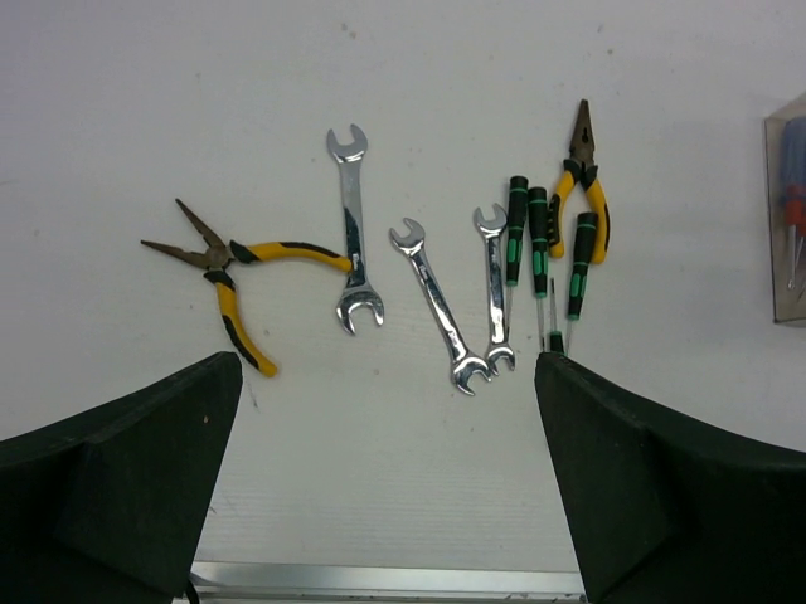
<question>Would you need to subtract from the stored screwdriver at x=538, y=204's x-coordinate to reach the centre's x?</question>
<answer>yes</answer>
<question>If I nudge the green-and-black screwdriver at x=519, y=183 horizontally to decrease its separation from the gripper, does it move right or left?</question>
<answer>left</answer>
